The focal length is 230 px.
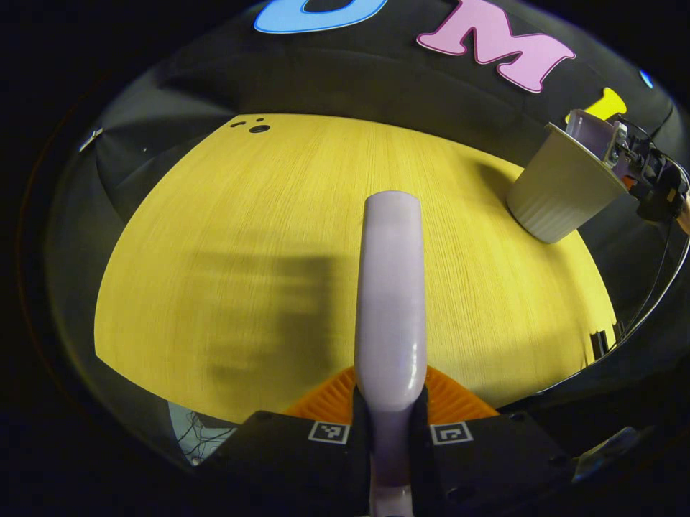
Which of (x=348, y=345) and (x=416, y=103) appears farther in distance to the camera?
(x=416, y=103)

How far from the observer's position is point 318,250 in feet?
0.948

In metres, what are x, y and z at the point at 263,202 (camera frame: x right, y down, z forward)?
(-0.127, -0.094, 0.326)

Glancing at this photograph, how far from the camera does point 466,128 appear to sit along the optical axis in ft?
1.557

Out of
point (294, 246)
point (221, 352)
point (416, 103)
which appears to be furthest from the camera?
point (416, 103)

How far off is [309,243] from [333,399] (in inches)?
8.99

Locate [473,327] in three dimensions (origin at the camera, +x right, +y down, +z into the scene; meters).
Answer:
(0.159, 0.100, 0.246)

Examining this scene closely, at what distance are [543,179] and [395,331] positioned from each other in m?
0.434

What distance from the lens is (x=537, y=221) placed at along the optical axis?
32.9cm

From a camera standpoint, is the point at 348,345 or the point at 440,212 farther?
the point at 440,212

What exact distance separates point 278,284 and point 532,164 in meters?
0.519

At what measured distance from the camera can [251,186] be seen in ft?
1.141

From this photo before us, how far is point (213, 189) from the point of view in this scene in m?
0.339

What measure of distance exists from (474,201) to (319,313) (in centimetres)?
36.8

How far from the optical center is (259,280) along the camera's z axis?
0.849 feet

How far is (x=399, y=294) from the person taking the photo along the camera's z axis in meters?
0.112

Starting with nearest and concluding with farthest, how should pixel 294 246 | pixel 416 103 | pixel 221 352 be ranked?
pixel 221 352 < pixel 294 246 < pixel 416 103

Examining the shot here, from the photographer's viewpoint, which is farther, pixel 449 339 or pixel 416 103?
pixel 416 103

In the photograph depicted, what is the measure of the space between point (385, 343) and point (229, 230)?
28.0cm

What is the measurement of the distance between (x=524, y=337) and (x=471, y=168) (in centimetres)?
45.3

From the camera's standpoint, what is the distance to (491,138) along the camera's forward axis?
1.535ft

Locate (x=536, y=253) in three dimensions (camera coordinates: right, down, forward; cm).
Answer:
(36.8, -1.5, 33.3)

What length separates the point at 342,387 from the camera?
0.338 feet
